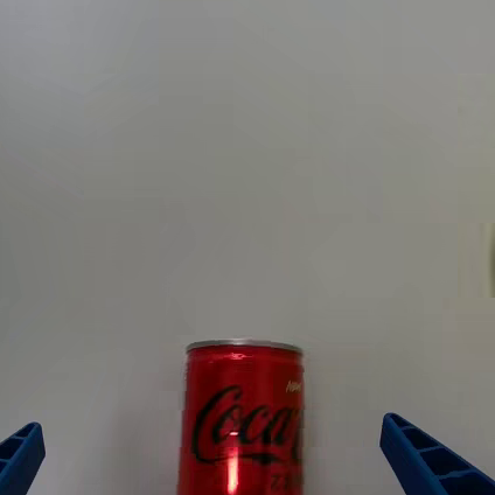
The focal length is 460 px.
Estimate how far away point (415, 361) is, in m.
0.243
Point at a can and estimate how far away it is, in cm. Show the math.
Location: (241, 485)
Edge pixels: (178, 483), (301, 486)
Span in pixels = sqrt((301 - 178)^2 + (486 - 483)^2) = 123 px
Actual span: about 4.8 cm
Depth = focal length * actual span / span in pixels = 460 * 4.8 / 123 = 18.0 cm
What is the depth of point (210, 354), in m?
0.184
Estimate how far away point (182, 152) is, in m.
0.261
